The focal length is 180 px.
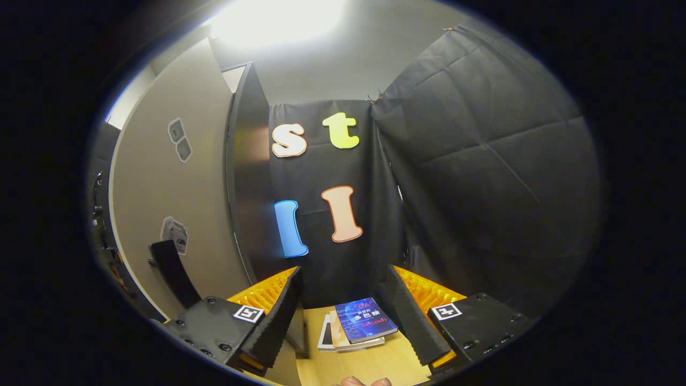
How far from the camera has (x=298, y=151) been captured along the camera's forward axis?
80.7cm

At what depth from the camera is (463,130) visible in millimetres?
411

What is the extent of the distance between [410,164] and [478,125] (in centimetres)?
38.5

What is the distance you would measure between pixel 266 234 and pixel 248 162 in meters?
0.202

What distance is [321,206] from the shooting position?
31.54 inches

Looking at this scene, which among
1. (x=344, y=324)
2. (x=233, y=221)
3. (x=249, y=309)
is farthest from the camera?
(x=344, y=324)

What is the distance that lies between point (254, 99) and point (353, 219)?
0.702 m

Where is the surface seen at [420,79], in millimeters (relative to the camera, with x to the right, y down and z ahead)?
(328, -570, 510)

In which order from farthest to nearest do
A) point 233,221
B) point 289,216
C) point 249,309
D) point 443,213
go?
point 289,216, point 443,213, point 233,221, point 249,309

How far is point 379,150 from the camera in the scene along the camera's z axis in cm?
88.4

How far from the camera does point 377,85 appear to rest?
935mm

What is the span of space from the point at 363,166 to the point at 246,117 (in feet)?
2.123

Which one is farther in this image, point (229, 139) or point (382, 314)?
point (382, 314)

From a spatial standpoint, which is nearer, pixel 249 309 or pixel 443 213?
pixel 249 309

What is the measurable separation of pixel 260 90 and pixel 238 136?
290 millimetres

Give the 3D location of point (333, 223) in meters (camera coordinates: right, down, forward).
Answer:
(-0.051, 0.142, 0.803)

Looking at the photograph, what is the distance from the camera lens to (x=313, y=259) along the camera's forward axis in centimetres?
76.4

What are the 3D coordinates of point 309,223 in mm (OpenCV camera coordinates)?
(-160, 137, 778)

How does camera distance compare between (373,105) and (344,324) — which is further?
(373,105)

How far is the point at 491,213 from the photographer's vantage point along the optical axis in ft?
1.204

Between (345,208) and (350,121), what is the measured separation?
0.560 metres

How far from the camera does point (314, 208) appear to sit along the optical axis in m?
0.793

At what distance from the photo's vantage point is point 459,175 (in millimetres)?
468
